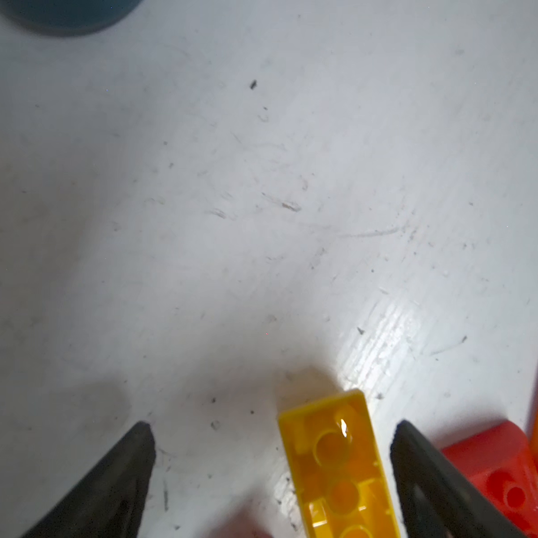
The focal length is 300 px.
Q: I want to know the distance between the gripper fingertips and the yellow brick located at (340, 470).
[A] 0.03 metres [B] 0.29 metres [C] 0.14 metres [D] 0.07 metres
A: [A] 0.03 metres
